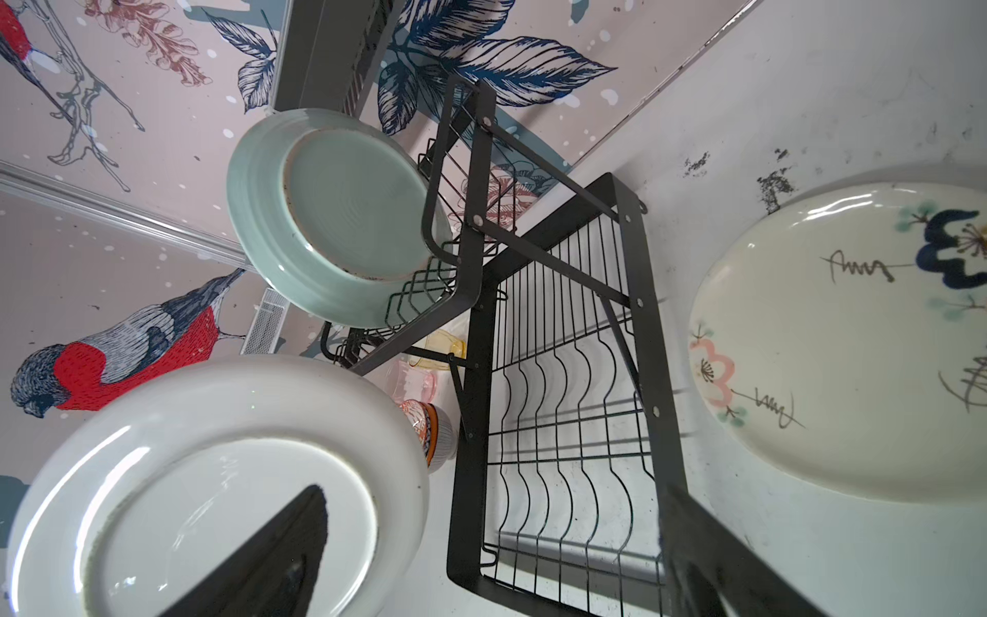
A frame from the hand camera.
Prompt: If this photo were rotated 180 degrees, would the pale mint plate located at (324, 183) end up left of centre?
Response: No.

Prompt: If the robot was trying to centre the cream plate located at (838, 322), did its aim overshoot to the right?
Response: No.

